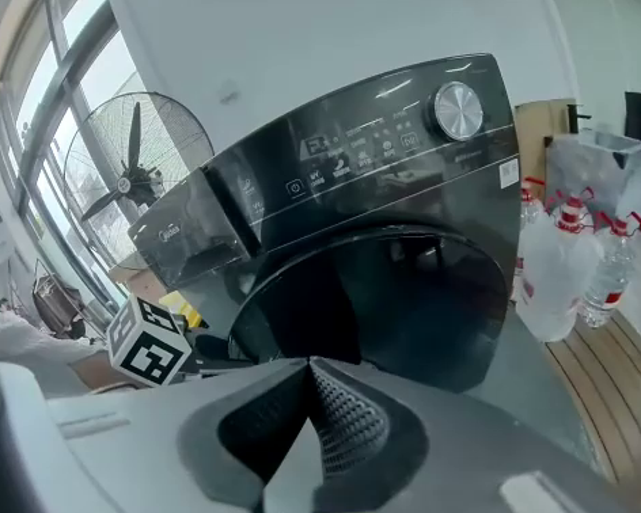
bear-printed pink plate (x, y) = not visible
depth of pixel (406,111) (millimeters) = 185
